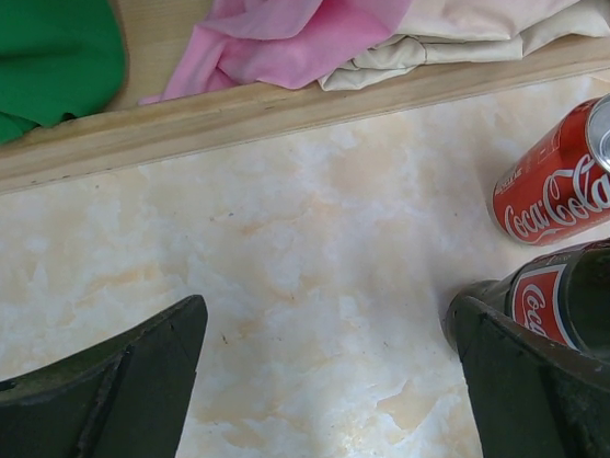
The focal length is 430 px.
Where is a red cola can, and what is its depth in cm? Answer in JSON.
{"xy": [602, 164], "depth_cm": 21.4}
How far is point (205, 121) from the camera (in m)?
0.307
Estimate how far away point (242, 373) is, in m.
0.296
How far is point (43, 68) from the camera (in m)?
0.271
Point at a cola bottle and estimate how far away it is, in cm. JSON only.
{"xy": [598, 297], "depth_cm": 15.1}
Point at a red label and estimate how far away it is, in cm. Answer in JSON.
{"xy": [534, 296], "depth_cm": 18.2}
